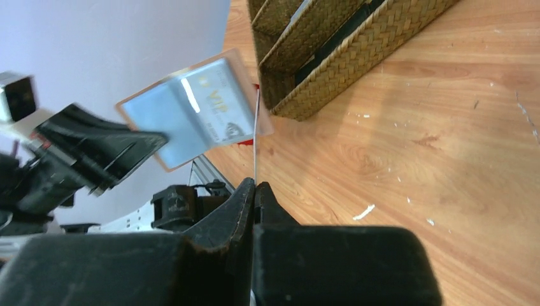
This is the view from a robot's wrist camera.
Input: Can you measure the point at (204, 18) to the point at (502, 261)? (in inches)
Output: 29.9in
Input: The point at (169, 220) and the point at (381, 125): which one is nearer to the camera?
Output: the point at (381, 125)
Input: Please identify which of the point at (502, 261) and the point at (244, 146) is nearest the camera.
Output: the point at (502, 261)
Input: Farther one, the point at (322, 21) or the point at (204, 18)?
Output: the point at (204, 18)
